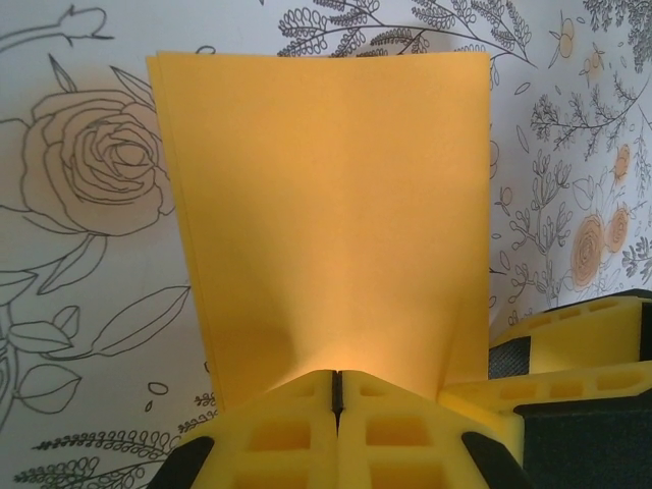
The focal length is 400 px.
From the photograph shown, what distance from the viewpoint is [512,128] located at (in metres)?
0.147

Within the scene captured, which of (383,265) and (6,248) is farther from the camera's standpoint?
(383,265)

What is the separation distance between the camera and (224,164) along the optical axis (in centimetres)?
8.4

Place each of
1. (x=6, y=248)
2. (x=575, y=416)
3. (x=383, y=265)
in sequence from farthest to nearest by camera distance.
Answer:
(x=383, y=265) → (x=575, y=416) → (x=6, y=248)

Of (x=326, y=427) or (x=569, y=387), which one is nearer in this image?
(x=326, y=427)

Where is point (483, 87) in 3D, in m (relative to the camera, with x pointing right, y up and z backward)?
(0.047, 0.048, -0.120)

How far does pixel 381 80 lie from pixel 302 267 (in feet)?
0.170

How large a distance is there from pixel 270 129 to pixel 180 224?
0.094 feet

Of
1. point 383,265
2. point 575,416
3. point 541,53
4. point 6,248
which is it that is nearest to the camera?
point 6,248

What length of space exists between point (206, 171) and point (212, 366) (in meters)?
0.043

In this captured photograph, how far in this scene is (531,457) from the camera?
0.304ft

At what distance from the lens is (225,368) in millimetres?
91

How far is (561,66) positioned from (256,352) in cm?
16.5

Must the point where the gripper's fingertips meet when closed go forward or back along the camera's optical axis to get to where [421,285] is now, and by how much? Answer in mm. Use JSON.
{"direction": "forward", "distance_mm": 27}

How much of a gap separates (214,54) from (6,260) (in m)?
0.053

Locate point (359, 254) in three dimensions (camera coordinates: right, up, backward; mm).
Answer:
(8, -2, -107)

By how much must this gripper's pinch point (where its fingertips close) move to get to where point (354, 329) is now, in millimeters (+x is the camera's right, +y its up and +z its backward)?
(5, 11, -18)

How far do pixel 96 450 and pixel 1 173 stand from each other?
0.054m

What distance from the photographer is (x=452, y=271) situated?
126 mm

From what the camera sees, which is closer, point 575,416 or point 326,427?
point 326,427

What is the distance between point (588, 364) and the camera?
145mm

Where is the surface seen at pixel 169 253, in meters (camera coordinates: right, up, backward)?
(-0.032, -0.002, -0.080)

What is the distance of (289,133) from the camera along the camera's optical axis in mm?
91

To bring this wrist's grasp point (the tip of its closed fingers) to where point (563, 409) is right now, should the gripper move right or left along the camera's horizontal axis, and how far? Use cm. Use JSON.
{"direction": "right", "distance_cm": 5.2}

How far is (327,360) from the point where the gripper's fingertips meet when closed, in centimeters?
1.5

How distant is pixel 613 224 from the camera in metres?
0.223

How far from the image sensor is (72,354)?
0.237 ft
